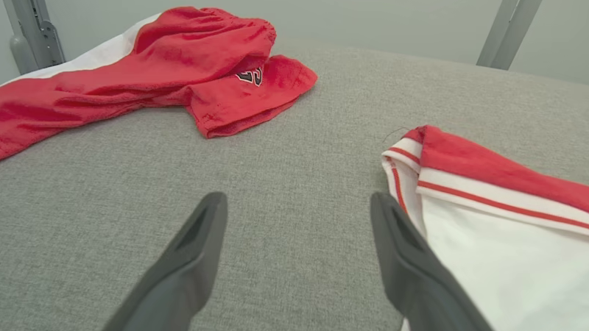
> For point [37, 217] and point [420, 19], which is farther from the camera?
point [420, 19]
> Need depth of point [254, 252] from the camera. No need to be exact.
Approximately 20 centimetres.
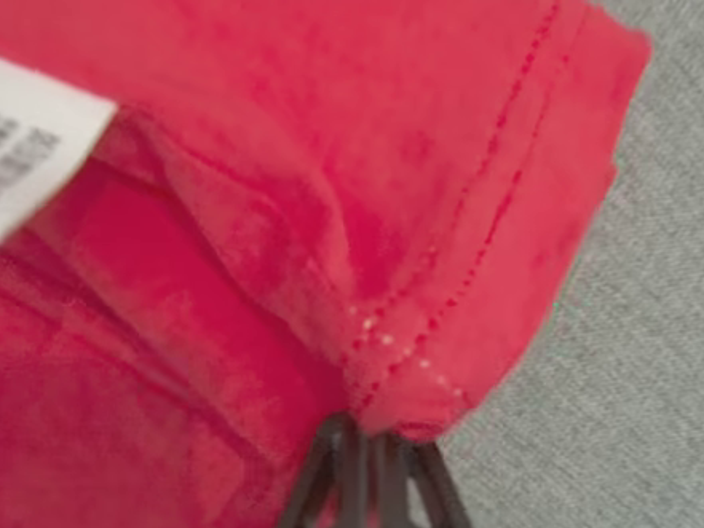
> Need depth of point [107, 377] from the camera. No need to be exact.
Approximately 12 centimetres.
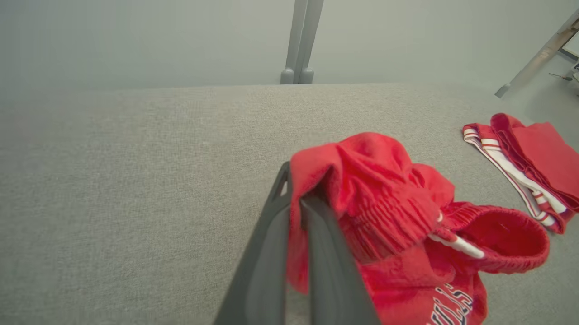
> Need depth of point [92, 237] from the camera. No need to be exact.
Approximately 17 centimetres.
